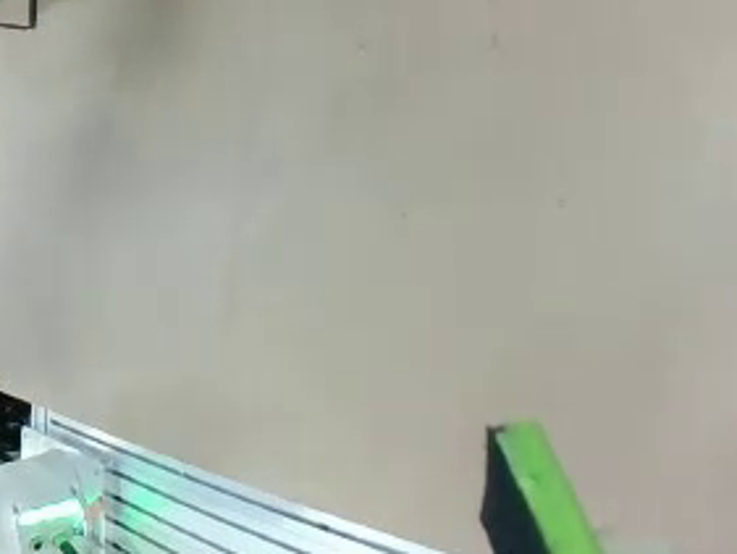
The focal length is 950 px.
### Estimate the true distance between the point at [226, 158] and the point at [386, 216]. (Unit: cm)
From the point at [226, 158] to the point at [386, 216] it is 15.8 centimetres.

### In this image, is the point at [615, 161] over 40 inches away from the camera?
no

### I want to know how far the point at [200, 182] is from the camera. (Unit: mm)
Seen from the camera, the point at [200, 182] lies at a depth of 658 millimetres.

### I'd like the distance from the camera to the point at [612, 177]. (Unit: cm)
The point at [612, 177] lies at roughly 41.8 centimetres from the camera.

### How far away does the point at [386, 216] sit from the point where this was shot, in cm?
The camera is separated from the point at [386, 216] by 52.5 centimetres.

